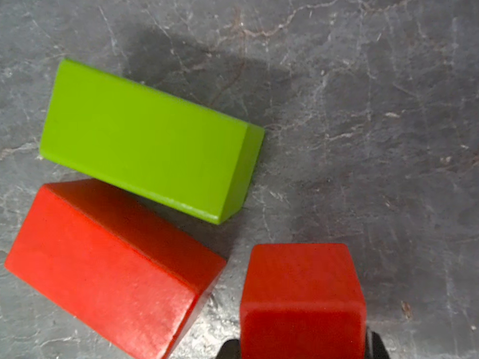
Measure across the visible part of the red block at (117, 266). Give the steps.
Physical size ≈ 6.0 cm
Opposite edges: (31, 207), (193, 318)
Apparent size = √((193 − 31)² + (318 − 207)²) = 196 px
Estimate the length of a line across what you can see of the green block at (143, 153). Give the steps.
Physical size ≈ 3.0 cm
Opposite edges: (130, 191), (166, 93)
Apparent size = √((166 − 130)² + (191 − 93)²) = 104 px
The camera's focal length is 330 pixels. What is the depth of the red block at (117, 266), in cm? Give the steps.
Distance = focal length × physical size ÷ apparent size = 330 × 6.0 ÷ 196 = 10.1 cm
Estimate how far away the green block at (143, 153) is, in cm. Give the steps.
Distance = focal length × physical size ÷ apparent size = 330 × 3.0 ÷ 104 = 9.5 cm
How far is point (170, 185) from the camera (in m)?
0.10
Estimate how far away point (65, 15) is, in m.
0.13
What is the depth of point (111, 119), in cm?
10.0
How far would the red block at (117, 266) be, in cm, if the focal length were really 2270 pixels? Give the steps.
Distance = focal length × physical size ÷ apparent size = 2270 × 6.0 ÷ 196 = 69.5 cm
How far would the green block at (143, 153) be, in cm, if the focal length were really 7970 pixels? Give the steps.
Distance = focal length × physical size ÷ apparent size = 7970 × 3.0 ÷ 104 = 229.9 cm
